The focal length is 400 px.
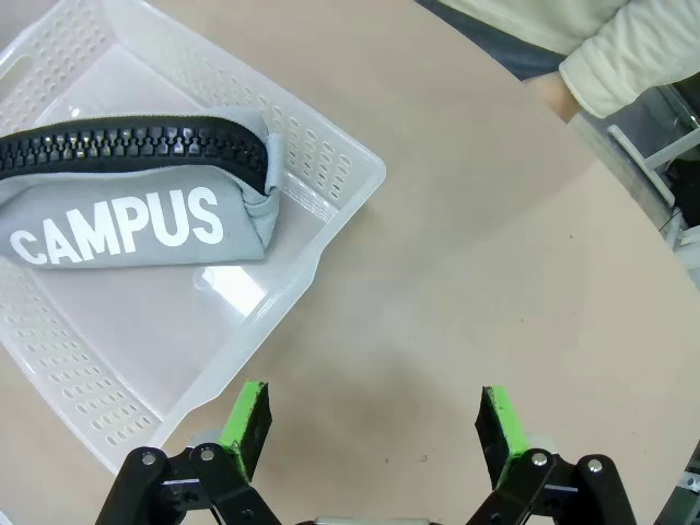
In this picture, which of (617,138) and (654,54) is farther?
(617,138)

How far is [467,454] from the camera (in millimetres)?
253

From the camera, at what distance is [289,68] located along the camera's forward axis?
0.283 m

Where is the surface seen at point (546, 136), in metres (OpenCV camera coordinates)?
(0.172, -0.118, 0.304)

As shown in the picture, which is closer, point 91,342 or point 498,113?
point 91,342

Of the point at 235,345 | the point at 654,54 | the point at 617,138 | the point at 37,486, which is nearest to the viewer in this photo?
the point at 235,345

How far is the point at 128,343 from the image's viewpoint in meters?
0.236

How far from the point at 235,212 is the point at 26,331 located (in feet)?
0.504

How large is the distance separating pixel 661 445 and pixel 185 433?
42.1 cm

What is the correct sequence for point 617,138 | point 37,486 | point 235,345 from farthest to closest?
point 617,138, point 37,486, point 235,345

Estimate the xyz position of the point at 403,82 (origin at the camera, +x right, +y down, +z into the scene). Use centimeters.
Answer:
(4.3, -15.2, 29.4)

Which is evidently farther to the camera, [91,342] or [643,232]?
[643,232]

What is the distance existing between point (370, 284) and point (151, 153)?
162 mm

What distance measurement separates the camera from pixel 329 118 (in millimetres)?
280

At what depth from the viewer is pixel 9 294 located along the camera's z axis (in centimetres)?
19.1

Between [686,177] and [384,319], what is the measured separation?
1646mm

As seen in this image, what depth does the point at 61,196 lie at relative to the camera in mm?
181

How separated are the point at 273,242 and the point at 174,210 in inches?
2.94

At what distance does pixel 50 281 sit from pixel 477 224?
31.9 centimetres

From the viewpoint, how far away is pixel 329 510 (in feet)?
0.773

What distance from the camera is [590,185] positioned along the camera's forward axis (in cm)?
30.3

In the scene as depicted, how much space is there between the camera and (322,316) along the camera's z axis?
0.257m

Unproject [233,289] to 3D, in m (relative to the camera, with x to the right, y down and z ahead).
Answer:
(-0.076, 0.012, 0.251)
